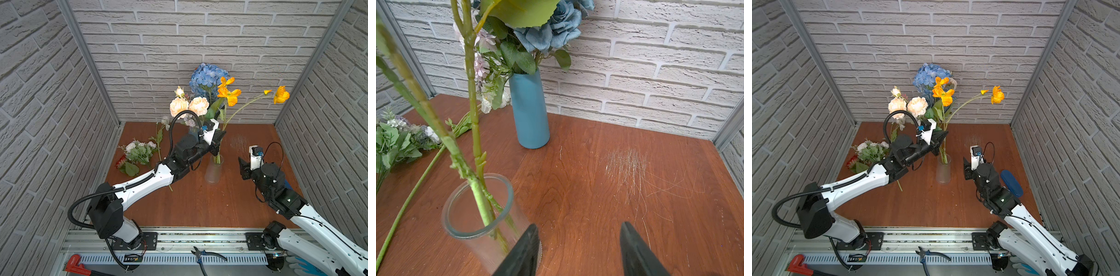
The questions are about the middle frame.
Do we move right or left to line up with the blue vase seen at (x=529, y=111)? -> left
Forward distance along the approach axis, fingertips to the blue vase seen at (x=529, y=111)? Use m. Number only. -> 0.337
